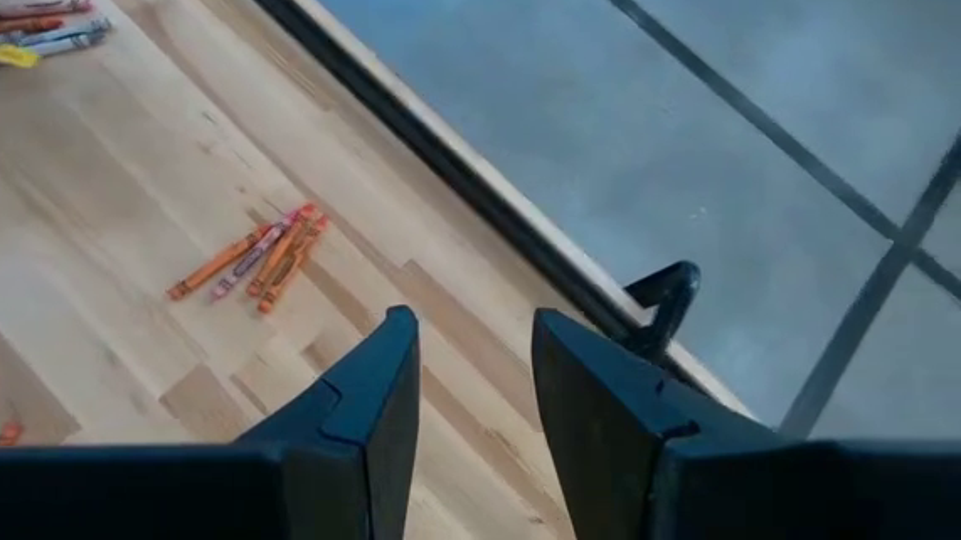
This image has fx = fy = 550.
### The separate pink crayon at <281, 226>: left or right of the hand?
The separate pink crayon at <281, 226>? left.

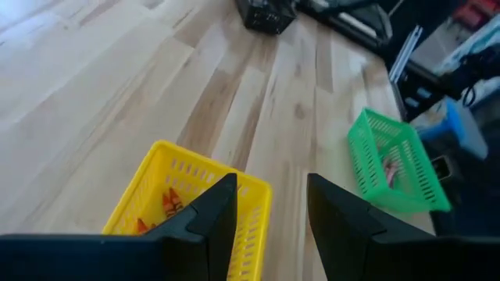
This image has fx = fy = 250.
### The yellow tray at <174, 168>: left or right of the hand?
The yellow tray? left.

